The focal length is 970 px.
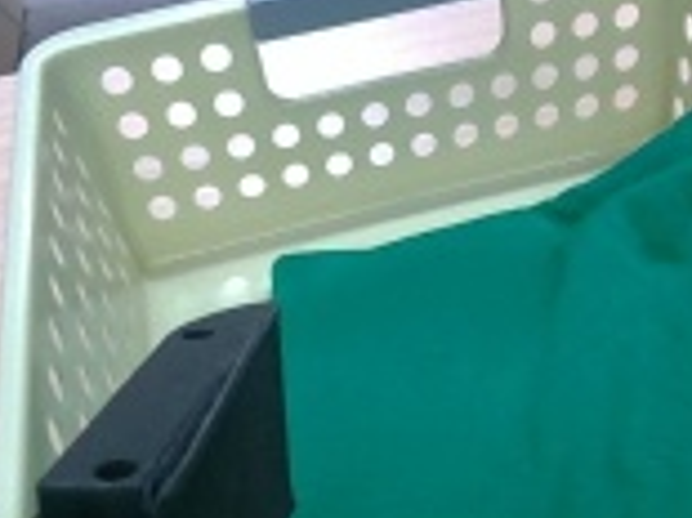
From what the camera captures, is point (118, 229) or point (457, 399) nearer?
point (457, 399)

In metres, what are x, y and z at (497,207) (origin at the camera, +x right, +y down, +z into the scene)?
(0.054, -0.018, 0.337)

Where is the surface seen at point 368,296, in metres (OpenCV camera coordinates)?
(0.008, 0.012, 0.296)

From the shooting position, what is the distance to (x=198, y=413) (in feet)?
0.275

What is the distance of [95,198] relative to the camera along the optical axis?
0.307 meters

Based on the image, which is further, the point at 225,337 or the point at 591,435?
the point at 591,435

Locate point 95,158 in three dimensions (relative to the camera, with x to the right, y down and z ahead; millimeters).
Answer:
(-75, -30, 312)

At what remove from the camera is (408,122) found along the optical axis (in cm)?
32.9

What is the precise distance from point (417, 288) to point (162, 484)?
0.226 meters

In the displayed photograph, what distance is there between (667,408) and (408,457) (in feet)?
0.222

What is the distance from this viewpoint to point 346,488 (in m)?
0.244

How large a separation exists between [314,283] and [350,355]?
0.102ft

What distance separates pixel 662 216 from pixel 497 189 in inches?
3.26

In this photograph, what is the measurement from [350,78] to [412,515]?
0.778 feet

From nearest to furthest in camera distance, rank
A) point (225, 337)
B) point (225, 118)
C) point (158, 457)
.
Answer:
1. point (158, 457)
2. point (225, 337)
3. point (225, 118)

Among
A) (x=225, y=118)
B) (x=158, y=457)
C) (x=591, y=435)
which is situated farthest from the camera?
(x=225, y=118)

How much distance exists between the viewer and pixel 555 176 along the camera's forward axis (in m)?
0.343

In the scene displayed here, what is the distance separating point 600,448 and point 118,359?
12.9 cm

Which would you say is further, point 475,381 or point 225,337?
point 475,381

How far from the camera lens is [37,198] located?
24.1cm

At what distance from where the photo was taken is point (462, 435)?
252mm

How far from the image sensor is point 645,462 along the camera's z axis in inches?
8.94

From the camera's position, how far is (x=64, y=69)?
11.62 inches
